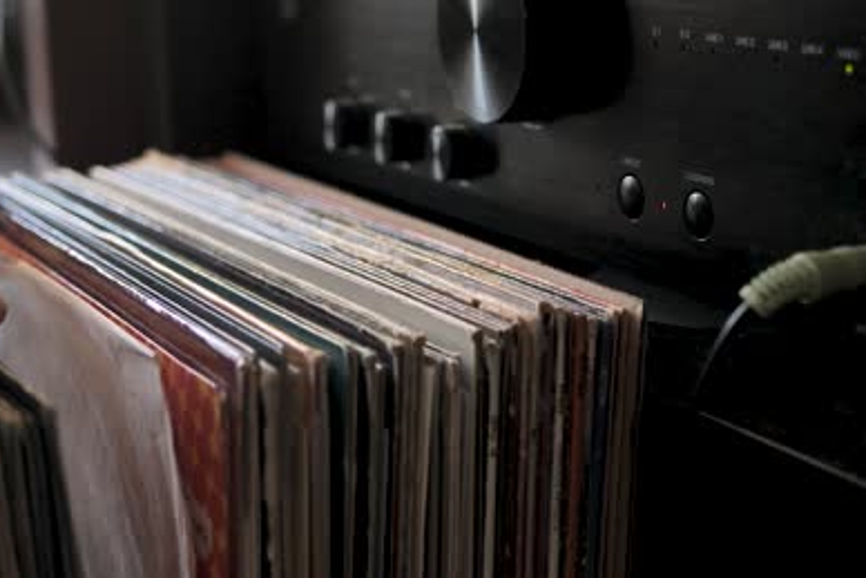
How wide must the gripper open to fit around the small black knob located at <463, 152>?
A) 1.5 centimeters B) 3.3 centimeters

A)

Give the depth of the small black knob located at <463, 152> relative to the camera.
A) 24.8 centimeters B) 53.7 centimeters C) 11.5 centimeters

B)

